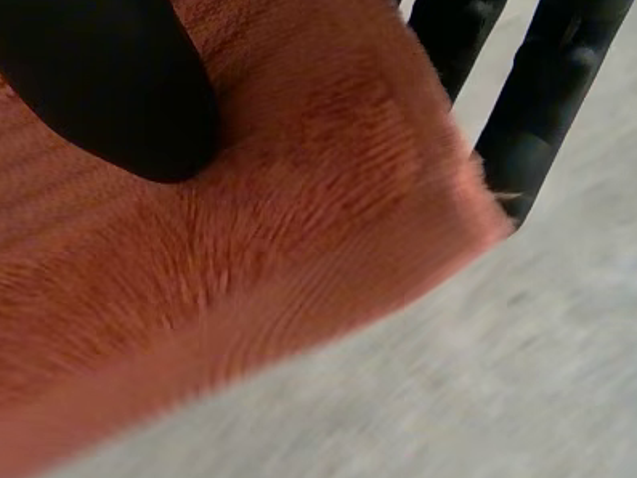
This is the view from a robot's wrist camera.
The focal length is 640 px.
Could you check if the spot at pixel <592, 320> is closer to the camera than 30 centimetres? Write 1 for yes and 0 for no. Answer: 0
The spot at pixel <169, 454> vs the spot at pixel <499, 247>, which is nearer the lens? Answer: The closer one is the spot at pixel <169, 454>.
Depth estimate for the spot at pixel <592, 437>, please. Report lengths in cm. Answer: Around 76.0 centimetres.
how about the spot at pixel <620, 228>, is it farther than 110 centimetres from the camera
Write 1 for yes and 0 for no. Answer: 0
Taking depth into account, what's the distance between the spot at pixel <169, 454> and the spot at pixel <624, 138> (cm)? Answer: approx 66.6 centimetres
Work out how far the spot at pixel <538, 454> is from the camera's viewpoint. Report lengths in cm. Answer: Its depth is about 71.8 centimetres.
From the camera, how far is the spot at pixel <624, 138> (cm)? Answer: Estimated at 81.4 centimetres.
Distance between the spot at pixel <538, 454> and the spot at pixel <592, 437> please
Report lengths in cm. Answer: The distance is about 8.9 centimetres.
